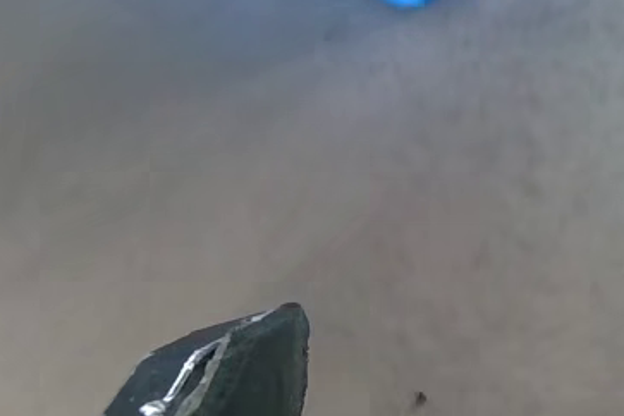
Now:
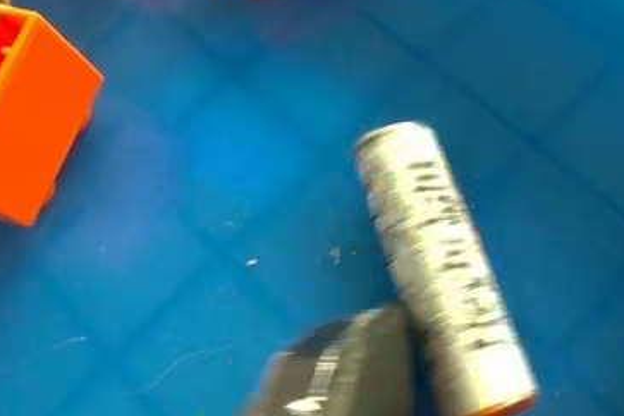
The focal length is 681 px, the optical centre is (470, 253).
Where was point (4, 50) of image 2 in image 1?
out of view
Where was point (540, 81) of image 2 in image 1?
out of view
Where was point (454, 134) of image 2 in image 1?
out of view
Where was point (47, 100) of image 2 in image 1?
out of view
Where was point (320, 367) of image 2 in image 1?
on the gripper
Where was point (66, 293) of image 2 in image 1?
out of view
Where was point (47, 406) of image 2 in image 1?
out of view
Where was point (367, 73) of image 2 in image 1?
out of view
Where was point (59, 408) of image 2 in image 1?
out of view
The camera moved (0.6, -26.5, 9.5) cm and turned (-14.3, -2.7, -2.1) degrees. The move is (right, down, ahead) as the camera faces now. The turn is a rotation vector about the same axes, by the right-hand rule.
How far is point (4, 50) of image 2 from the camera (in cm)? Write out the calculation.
Match in image 1: out of view, so can't triangulate
Depth: about 10.2 cm
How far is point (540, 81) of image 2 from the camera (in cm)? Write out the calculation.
Match in image 1: out of view, so can't triangulate
Depth: about 11.6 cm
